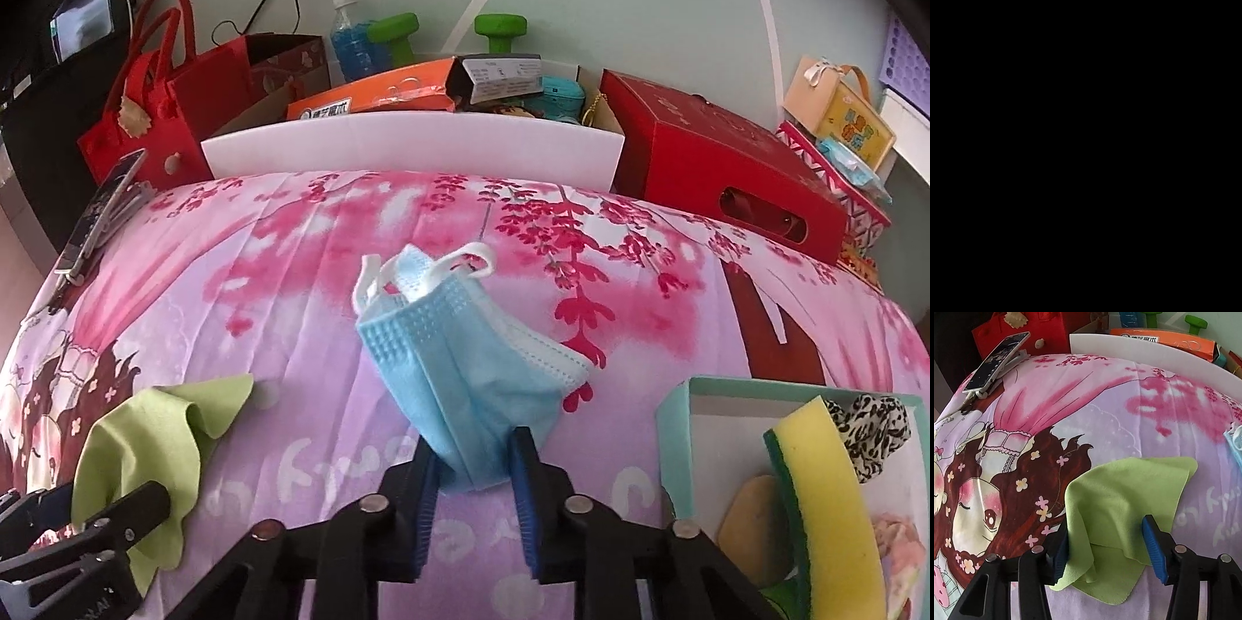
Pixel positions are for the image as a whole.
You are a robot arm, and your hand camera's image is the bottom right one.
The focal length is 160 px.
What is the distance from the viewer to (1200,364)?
0.195 m

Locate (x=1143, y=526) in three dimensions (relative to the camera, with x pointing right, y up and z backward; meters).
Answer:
(0.039, -0.043, -0.104)

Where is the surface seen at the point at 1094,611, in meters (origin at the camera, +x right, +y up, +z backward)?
(0.001, -0.108, -0.084)

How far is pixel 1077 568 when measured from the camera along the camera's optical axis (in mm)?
91

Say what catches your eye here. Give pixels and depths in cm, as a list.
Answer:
- lime-green cloth [1129, 507]: 11.3 cm

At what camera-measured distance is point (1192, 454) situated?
14.0 centimetres

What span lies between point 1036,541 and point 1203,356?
1.186 feet

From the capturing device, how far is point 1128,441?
0.490ft

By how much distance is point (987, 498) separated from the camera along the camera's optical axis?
13.2 cm

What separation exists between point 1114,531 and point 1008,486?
0.101 metres

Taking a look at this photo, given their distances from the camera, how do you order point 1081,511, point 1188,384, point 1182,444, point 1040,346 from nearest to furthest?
point 1081,511, point 1182,444, point 1188,384, point 1040,346

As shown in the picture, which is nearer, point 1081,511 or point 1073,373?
point 1081,511

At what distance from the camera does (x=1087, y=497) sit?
0.387ft

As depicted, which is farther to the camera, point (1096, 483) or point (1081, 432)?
point (1081, 432)

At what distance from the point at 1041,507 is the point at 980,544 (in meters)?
0.075

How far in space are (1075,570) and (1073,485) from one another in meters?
0.061

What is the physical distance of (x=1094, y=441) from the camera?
0.495 ft

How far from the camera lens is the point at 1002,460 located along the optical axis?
14.9 cm
